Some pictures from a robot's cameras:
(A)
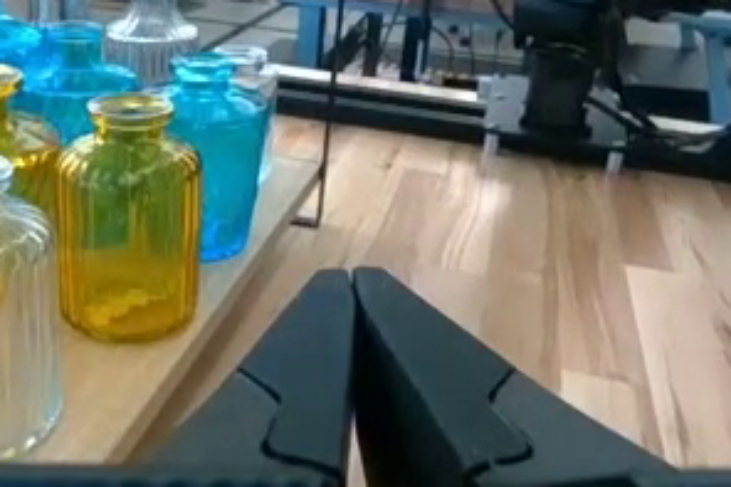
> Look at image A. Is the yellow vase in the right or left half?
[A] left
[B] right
[A]
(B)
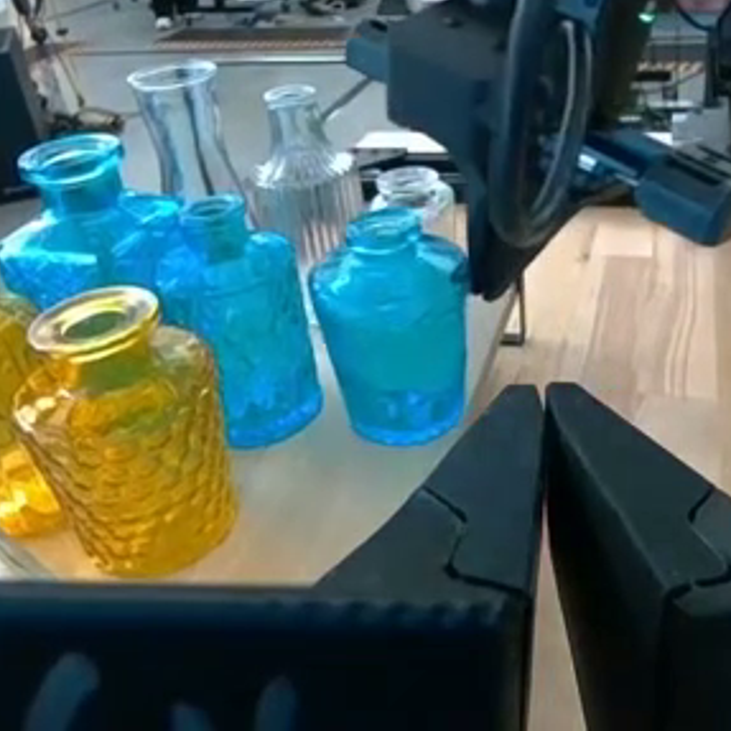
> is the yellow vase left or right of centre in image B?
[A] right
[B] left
[B]
